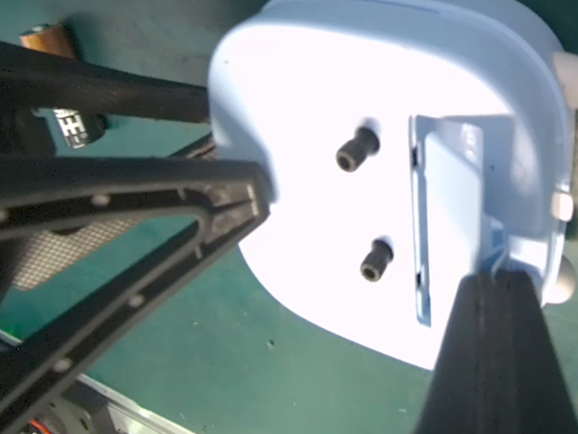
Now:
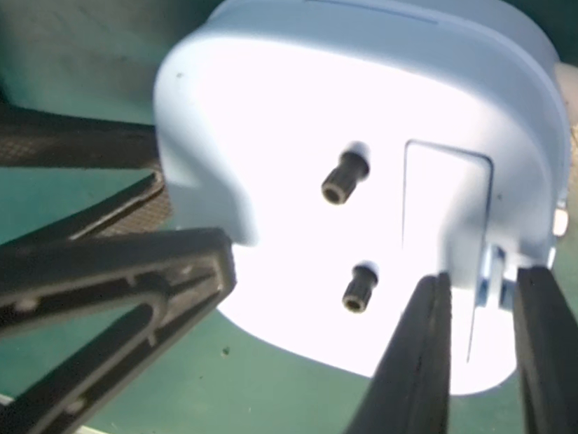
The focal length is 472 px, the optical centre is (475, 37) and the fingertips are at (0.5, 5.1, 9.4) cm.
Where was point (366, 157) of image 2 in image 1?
[377, 132]
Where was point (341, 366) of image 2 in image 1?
[366, 343]
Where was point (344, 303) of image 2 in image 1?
[361, 271]
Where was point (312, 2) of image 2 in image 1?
out of view
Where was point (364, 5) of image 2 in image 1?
[378, 0]
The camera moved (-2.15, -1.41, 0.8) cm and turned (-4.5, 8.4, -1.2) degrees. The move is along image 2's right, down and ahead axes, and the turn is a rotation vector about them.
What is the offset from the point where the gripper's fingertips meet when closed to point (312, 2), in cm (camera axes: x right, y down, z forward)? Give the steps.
Match in image 1: out of view, so can't triangulate
Estimated depth: about 9.8 cm
Right of the camera = (x - centre x) * depth / focal length = (312 - 475) * 9.8 / 472 = -3.4 cm
Down from the camera = (y - centre y) * depth / focal length = (2 - 37) * 9.8 / 472 = -0.7 cm
Offset = (right, down, depth) - fingertips = (-3.4, -0.7, 9.8) - (0.5, 5.1, 9.4) = (-3.9, -5.8, 0.4) cm
Between the fingers? no
